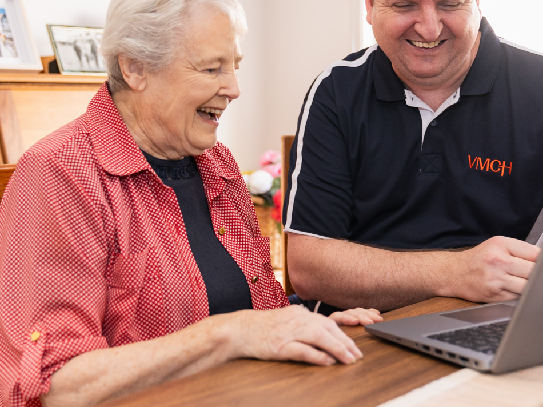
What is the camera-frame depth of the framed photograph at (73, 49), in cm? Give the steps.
Opposite edges: (47, 31), (103, 31)
Real size across the line of sight ≈ 20.1 cm
Size in pixels = 103 - 47 = 56 px
Focal length ≈ 690 px
Distance from the camera = focal length * real size / size in pixels = 690 * 20.1 / 56 = 247.7 cm
